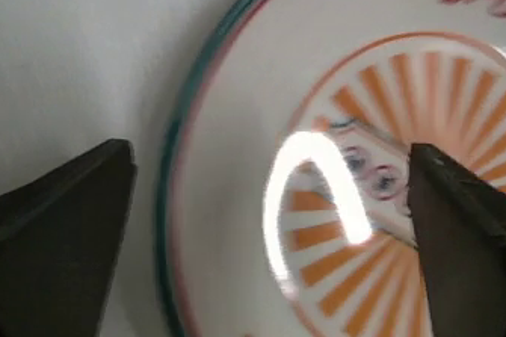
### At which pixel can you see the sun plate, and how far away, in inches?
(x=372, y=289), 8 inches

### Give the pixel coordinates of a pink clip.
I can't spot any pink clip.

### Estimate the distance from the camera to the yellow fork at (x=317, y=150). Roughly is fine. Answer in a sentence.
I can't see the yellow fork here.

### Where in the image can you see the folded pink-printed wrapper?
I don't see the folded pink-printed wrapper anywhere in the frame.

